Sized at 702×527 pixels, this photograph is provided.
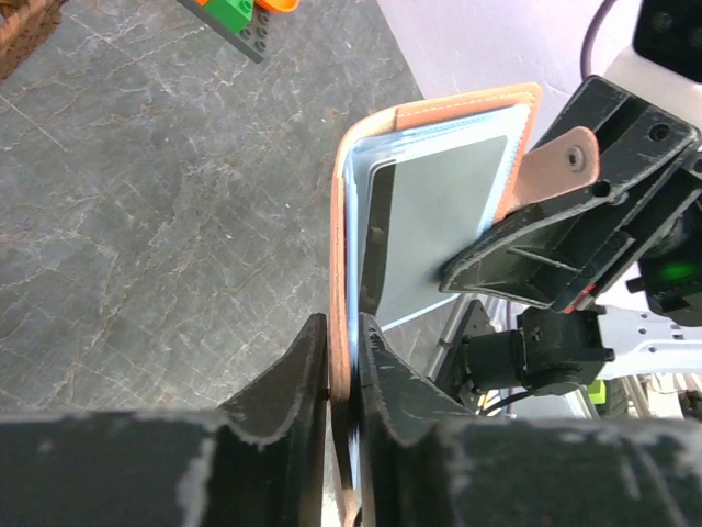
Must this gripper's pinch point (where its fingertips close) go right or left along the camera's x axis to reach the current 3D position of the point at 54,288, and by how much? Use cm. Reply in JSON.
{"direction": "left", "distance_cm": 14.5}

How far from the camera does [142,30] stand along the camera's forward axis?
0.319 m

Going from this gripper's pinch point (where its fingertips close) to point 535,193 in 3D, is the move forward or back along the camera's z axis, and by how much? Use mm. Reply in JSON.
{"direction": "forward", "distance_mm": 48}

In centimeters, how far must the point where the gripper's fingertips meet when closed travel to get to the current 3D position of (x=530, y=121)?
9.7

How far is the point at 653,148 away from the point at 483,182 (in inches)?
3.36

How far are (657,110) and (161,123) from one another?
0.921 ft

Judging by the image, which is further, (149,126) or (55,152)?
(149,126)

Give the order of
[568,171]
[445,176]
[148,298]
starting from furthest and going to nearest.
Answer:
[148,298], [568,171], [445,176]

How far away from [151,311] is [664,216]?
0.269 meters

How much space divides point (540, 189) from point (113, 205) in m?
0.227

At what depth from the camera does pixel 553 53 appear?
2.069 feet

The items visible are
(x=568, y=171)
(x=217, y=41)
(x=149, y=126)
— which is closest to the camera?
(x=568, y=171)

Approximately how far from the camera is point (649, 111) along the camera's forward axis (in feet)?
0.666

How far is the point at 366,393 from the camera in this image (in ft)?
0.278

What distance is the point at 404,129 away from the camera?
145 mm

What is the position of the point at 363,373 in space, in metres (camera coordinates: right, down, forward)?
(0.002, 0.022, 0.094)

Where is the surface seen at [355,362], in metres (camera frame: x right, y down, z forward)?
(0.001, 0.021, 0.101)

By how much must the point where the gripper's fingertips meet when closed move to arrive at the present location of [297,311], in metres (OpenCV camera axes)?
(-0.038, 0.018, 0.216)

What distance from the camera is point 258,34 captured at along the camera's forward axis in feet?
1.330

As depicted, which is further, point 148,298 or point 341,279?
point 148,298

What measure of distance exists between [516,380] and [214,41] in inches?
16.89

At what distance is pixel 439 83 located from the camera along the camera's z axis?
70.6cm

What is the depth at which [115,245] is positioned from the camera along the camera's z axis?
10.41 inches

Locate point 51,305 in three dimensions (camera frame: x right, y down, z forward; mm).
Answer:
(-148, 21, 230)

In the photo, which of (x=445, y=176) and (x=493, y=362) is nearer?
(x=445, y=176)

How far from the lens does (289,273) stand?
0.369 meters

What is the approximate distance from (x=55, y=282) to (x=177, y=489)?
0.801ft
